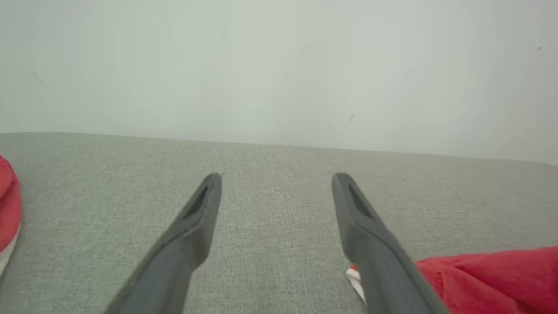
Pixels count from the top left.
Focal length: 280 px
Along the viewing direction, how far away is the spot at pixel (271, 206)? approximately 250 mm
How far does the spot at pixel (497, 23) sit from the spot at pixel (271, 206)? approximately 563 mm
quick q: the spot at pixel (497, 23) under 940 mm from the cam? yes
